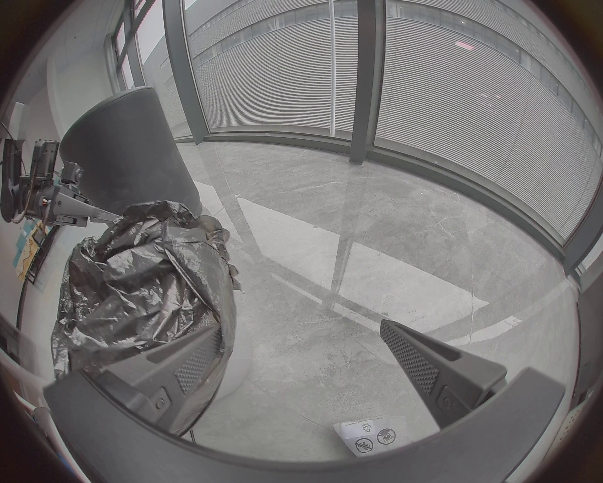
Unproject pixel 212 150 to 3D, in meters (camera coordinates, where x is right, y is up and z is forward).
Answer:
(-0.658, 0.685, 1.027)

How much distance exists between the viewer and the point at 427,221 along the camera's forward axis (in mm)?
427

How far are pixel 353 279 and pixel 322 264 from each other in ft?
0.254

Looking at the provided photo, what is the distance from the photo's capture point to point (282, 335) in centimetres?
28.0

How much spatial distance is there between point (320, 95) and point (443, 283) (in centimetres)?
93.0

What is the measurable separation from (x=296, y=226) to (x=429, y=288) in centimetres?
37.0

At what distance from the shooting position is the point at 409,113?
0.487 metres

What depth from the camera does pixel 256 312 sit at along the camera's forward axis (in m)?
0.311

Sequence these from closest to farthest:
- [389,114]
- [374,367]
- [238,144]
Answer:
[374,367] → [389,114] → [238,144]

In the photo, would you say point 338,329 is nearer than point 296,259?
Yes

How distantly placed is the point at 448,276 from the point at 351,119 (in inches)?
30.81

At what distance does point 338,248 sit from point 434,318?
273mm

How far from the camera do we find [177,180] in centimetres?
38.6

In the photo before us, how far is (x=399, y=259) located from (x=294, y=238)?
0.271 m

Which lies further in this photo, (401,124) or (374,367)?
(401,124)

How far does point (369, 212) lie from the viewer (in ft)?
1.530

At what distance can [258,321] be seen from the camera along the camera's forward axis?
11.77 inches

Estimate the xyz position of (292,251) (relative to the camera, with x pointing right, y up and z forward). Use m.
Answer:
(-0.020, -0.023, 0.399)

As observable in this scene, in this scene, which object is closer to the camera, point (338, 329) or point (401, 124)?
point (338, 329)

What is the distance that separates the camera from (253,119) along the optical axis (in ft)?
3.107

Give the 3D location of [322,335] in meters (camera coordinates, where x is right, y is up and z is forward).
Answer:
(0.042, -0.173, 0.274)

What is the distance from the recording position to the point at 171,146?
1.125 feet

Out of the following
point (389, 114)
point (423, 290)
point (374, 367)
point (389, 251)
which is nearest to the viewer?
point (374, 367)
